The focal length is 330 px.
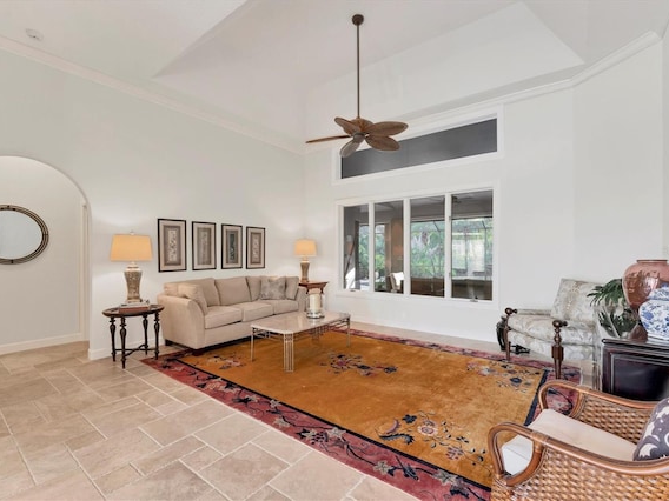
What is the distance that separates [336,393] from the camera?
306cm

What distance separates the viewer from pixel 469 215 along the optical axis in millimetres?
5206

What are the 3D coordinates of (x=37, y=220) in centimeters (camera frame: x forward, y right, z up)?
(453, -422, 42)

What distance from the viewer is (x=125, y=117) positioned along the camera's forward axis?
14.4ft

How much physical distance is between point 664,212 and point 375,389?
11.1ft

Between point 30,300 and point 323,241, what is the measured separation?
4726 millimetres

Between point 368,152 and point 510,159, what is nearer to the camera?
point 510,159

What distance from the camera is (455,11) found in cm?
421

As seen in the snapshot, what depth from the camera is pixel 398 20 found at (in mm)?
4323

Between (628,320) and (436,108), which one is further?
(436,108)

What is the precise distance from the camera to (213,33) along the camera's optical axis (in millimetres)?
3638

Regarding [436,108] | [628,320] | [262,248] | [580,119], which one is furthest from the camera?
[262,248]

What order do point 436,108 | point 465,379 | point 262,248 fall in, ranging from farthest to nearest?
point 262,248 > point 436,108 > point 465,379

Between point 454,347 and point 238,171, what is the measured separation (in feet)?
15.0

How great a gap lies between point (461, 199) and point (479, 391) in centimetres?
311

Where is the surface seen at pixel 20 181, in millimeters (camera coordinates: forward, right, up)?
(4407, -4338, 949)

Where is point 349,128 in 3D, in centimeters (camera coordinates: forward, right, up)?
(371, 16, 138)

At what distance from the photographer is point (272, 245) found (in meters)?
6.49

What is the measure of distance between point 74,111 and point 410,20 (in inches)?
174

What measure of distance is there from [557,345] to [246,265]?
4.75 metres

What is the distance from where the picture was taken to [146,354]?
4226 mm

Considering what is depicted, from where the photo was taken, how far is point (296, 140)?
21.7ft

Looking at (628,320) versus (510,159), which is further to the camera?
(510,159)
